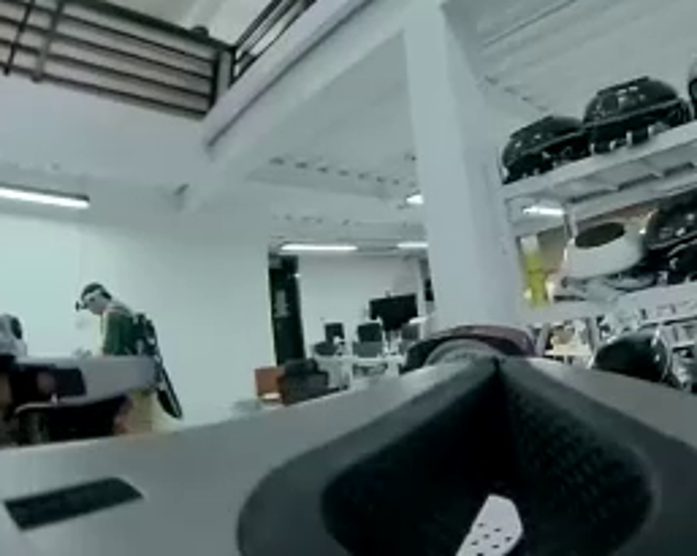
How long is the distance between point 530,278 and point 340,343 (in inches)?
216.74

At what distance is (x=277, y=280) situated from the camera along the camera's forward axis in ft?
21.347

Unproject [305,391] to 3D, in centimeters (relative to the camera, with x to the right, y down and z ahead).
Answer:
(-46.3, 116.3, 449.8)

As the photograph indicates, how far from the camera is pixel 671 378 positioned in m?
1.152

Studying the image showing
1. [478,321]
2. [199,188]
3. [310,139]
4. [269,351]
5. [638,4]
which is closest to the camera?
[478,321]

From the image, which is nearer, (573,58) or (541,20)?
(541,20)

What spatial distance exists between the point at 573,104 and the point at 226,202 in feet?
13.101

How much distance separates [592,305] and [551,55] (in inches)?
74.30

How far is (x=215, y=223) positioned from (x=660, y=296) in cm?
471.3

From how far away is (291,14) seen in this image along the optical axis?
2986mm

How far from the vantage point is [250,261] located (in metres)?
5.145

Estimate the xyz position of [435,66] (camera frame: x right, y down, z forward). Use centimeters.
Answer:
(29.2, -78.7, 138.7)

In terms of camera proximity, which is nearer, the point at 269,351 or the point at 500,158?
the point at 500,158

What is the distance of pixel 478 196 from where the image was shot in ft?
4.344

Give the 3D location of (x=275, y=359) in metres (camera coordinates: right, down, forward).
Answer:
(-0.865, 0.953, 5.179)

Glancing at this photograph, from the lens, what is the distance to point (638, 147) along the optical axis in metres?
0.896

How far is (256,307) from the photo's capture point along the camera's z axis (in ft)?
16.800

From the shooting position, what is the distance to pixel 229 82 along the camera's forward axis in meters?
3.726

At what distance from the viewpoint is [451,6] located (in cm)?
136.3

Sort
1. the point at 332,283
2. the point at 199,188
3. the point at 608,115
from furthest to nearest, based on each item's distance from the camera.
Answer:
the point at 332,283 > the point at 199,188 > the point at 608,115

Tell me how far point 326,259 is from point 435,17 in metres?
5.579

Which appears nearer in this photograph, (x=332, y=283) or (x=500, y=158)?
(x=500, y=158)

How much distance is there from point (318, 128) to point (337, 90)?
827 millimetres
